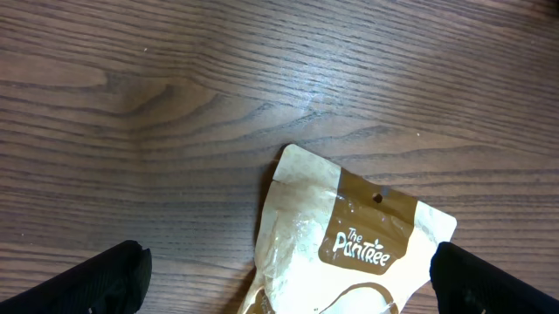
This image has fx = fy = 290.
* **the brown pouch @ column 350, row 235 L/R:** right
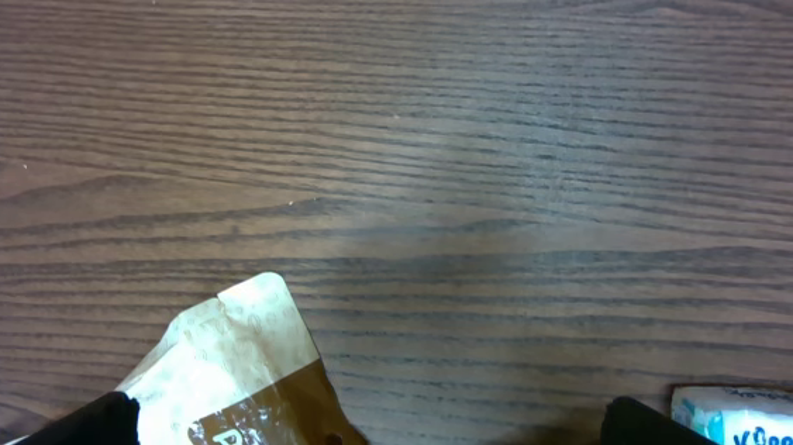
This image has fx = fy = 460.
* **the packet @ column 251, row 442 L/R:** left
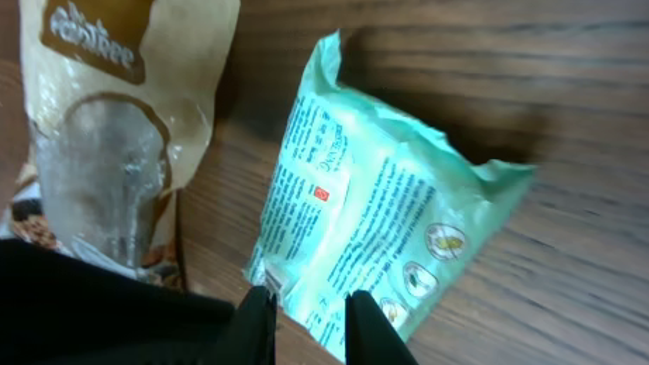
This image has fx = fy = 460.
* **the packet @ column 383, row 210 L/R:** right
